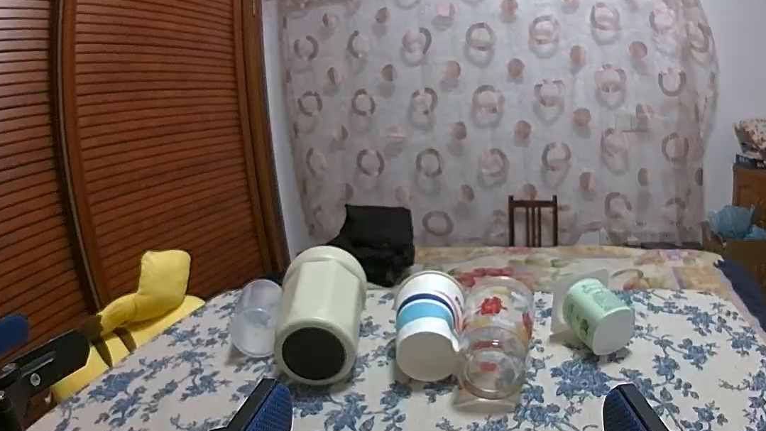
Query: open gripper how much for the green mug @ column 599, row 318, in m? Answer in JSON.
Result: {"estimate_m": 0.049}
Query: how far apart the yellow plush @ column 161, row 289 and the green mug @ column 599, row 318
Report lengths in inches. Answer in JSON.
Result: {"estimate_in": 29.3}
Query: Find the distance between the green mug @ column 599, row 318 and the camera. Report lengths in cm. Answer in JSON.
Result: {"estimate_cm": 34.3}
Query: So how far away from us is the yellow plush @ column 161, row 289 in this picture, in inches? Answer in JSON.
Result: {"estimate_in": 27.1}
